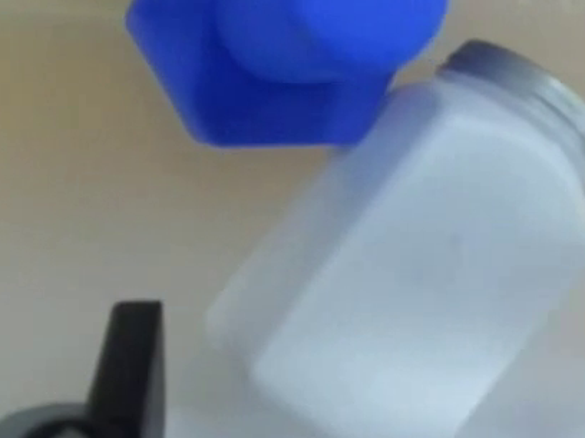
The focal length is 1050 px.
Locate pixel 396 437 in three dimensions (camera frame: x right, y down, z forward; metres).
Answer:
(0.016, 0.034, 0.162)

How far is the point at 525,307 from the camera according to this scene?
0.535 feet

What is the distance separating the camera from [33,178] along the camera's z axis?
0.180 m

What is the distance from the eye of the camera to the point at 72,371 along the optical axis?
0.617ft

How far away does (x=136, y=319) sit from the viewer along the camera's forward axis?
0.146 metres

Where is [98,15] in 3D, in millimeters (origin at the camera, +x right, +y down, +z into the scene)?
(-33, -35, 178)

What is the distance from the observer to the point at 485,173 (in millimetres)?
157

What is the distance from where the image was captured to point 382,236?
6.08 inches

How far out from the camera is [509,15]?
198 mm

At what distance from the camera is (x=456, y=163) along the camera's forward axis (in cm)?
15.6

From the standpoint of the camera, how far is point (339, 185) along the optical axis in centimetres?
16.2

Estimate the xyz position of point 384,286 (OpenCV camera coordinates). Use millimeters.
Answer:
(14, 10, 156)
